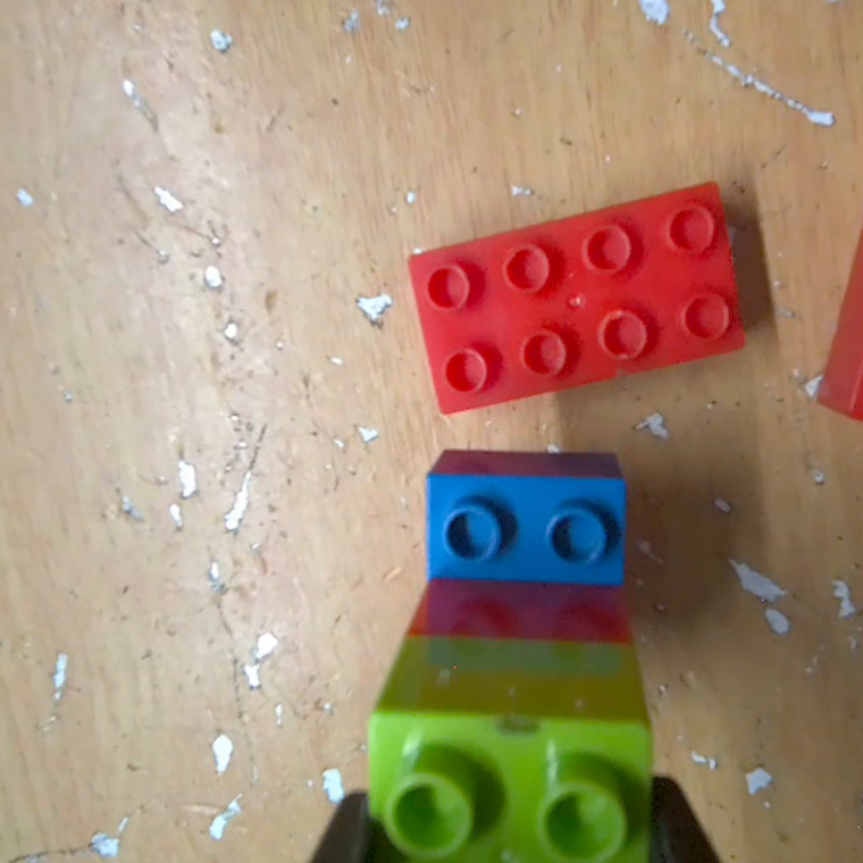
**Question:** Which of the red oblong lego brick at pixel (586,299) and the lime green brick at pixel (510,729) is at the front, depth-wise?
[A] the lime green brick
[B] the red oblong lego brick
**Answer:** [A]

